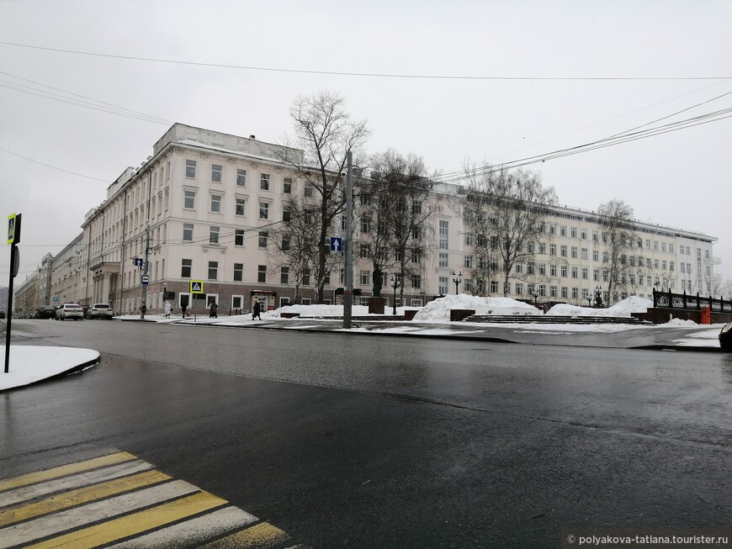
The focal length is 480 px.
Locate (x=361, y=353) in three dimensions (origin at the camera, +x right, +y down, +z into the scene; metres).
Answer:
(-0.11, 1.96, 11.91)

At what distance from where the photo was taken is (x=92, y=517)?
2988mm

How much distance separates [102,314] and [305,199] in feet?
89.9

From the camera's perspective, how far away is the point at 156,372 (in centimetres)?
925

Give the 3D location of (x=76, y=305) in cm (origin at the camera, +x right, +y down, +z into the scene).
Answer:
(-2933, 315, 4866)

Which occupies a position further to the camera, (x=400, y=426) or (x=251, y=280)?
(x=251, y=280)

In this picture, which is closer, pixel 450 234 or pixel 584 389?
pixel 584 389

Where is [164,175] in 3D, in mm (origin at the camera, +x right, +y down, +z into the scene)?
(-24593, -12117, 58688)

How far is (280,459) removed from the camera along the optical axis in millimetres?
4012

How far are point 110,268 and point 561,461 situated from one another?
77005 millimetres

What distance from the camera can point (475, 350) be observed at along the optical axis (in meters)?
13.0

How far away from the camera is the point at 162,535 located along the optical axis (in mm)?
2727

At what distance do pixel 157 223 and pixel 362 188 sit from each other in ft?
87.1

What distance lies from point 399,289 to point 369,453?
211 ft

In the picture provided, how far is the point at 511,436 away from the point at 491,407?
1227 millimetres

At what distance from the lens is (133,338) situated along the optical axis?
1864 centimetres

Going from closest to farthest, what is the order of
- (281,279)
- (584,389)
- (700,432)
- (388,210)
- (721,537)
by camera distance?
(721,537), (700,432), (584,389), (388,210), (281,279)

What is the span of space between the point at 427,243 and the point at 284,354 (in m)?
56.9

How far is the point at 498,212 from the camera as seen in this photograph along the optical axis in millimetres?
52281

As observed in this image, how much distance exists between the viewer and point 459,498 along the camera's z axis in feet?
10.3

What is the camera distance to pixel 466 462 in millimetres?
3820

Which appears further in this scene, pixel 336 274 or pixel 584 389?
pixel 336 274

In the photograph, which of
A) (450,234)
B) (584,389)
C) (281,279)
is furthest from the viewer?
(450,234)
